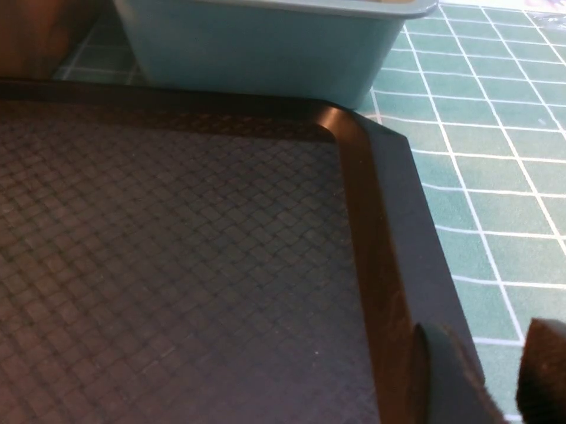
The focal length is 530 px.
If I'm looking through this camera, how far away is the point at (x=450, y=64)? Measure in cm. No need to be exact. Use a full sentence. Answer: The point at (x=450, y=64) is at a depth of 47 centimetres.
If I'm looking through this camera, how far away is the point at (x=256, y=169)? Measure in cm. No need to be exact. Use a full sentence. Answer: The point at (x=256, y=169) is at a depth of 34 centimetres.
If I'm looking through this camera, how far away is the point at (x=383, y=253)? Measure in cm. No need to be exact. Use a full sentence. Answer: The point at (x=383, y=253) is at a depth of 27 centimetres.
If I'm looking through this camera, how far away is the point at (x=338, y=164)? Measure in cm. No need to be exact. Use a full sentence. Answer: The point at (x=338, y=164) is at a depth of 35 centimetres.
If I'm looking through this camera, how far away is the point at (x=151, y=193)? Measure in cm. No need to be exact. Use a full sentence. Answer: The point at (x=151, y=193) is at a depth of 32 centimetres.
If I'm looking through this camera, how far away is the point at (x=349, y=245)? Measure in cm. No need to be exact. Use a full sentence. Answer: The point at (x=349, y=245) is at a depth of 30 centimetres.
